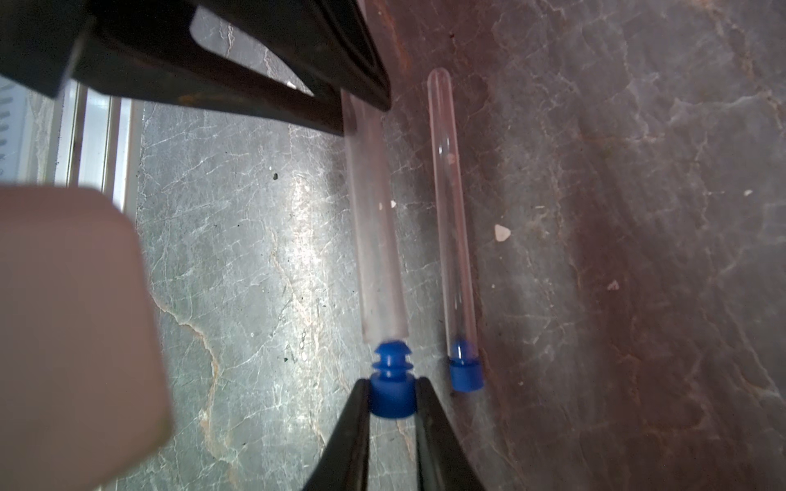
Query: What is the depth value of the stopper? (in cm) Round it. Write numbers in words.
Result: nine centimetres
